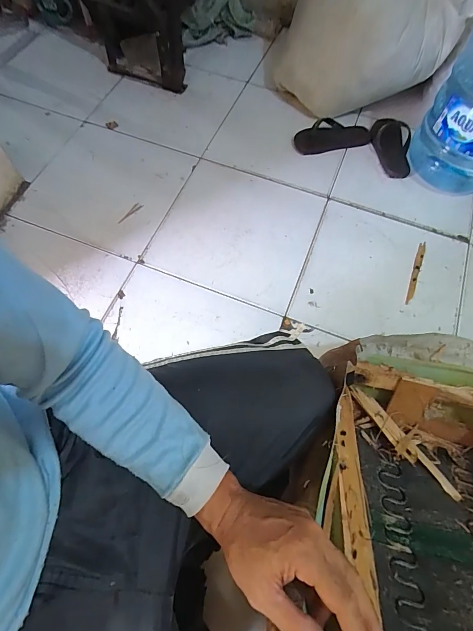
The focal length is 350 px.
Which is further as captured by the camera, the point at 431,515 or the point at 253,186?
the point at 253,186

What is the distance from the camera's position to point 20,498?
312 millimetres

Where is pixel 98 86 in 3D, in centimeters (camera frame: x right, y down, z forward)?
(-42.3, -70.3, 105.9)

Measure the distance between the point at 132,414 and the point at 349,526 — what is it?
265mm

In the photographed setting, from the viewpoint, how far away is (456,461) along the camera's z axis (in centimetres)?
62.2

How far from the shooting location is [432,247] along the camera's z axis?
91.4 cm

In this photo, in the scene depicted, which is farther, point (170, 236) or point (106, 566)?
point (170, 236)

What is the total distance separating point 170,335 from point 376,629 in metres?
0.629

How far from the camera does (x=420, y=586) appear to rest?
18.41 inches

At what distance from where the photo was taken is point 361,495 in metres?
0.413

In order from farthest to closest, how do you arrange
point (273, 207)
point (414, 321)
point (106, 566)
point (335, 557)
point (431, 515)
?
point (273, 207), point (414, 321), point (431, 515), point (106, 566), point (335, 557)

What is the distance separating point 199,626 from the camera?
55.9 cm

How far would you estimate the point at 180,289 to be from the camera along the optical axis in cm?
84.5

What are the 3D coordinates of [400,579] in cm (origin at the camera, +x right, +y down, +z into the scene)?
(22.4, 36.0, 47.1)

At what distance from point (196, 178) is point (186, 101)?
0.303 metres

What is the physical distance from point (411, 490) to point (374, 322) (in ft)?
1.232

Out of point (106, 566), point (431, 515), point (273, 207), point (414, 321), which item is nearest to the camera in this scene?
point (106, 566)

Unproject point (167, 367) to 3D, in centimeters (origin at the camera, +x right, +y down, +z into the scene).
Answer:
(-9.0, 6.8, 45.1)

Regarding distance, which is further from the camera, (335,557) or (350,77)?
(350,77)

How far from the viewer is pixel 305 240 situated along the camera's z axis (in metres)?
0.910

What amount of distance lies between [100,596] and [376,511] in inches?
16.05

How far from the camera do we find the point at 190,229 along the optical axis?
0.902 metres

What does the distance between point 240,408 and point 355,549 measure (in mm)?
192
